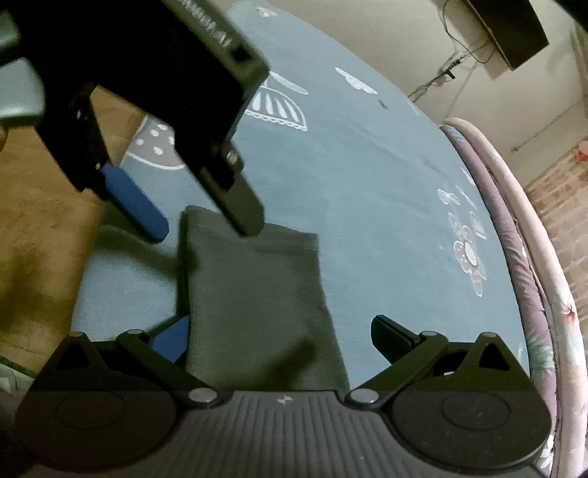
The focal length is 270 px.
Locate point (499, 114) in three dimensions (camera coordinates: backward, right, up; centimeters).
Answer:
(-133.0, 154.2, 100.3)

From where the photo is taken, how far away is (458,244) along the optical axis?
0.430 metres

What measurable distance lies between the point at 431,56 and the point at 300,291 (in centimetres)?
164.8

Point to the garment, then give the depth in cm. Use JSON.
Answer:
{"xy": [253, 294], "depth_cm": 17.2}

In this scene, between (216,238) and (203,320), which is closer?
(203,320)

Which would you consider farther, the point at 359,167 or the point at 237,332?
the point at 359,167

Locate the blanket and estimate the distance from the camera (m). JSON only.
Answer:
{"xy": [367, 183], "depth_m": 0.321}

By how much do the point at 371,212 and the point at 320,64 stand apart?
37.6cm

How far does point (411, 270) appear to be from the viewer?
11.60 inches

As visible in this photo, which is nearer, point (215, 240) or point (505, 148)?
point (215, 240)

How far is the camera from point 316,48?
0.515 m

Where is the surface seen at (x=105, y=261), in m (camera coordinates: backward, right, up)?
(-0.137, -0.106, -0.005)

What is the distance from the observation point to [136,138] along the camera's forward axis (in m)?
0.180

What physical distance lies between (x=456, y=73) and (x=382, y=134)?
1.409 metres

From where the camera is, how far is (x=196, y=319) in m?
0.133

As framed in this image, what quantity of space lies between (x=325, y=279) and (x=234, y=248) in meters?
0.078

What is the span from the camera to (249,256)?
183mm

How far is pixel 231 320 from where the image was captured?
150 millimetres

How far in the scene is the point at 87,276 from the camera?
0.129m
